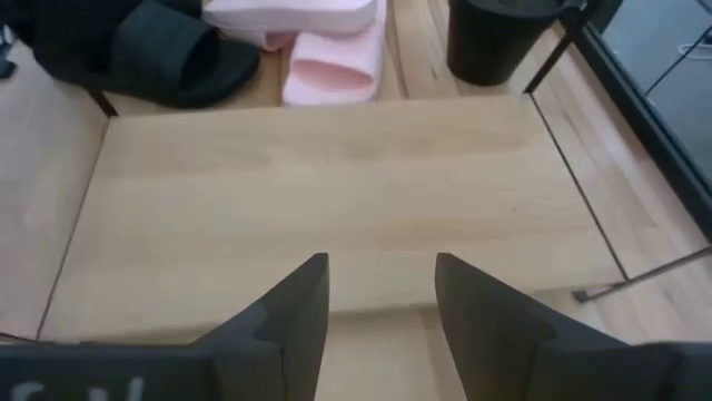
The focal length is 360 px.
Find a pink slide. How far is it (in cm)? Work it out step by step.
Pixel: (337, 61)
Endpoints: (294, 49), (381, 56)
Size in pixels = √((381 - 294)² + (56 - 49)²) = 87 px
Real size ≈ 9.5 cm
Depth = focal length · real size / size in pixels = 360 · 9.5 / 87 = 39.3 cm
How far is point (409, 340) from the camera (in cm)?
27.7
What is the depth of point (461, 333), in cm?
8.8
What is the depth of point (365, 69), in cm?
38.2
